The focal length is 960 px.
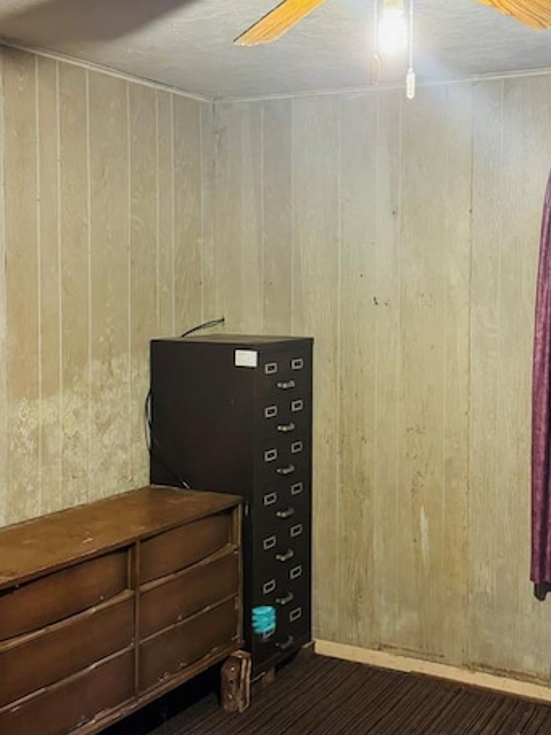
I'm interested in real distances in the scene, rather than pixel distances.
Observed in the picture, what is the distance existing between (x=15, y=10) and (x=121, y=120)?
2.98 ft

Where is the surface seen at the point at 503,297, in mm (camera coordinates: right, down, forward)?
(863, -265, 3560)

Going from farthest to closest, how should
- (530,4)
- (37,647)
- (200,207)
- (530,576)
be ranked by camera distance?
(200,207) → (530,576) → (37,647) → (530,4)

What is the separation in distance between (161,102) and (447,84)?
3.79ft

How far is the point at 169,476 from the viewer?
387cm

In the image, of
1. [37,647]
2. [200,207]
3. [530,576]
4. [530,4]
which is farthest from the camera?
[200,207]

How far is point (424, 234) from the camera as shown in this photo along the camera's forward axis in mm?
3709

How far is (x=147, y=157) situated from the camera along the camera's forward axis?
3836 mm

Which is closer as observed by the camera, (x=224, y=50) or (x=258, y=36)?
(x=258, y=36)

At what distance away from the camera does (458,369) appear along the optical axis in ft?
12.1

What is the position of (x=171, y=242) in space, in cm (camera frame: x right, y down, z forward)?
(-43, -52, 400)

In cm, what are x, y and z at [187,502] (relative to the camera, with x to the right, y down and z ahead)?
(-32, 49, 358)

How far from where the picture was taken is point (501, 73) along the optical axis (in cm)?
347

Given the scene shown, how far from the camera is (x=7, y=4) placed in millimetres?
2742

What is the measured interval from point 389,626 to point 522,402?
110 centimetres

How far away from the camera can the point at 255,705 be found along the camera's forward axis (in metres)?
3.59

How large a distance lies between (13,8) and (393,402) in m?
2.01

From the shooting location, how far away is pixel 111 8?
2727 mm

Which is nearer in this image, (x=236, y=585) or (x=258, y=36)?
(x=258, y=36)

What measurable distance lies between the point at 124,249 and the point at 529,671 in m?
2.24

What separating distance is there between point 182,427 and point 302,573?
79 centimetres

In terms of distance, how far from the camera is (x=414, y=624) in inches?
152

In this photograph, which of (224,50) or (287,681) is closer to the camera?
(224,50)
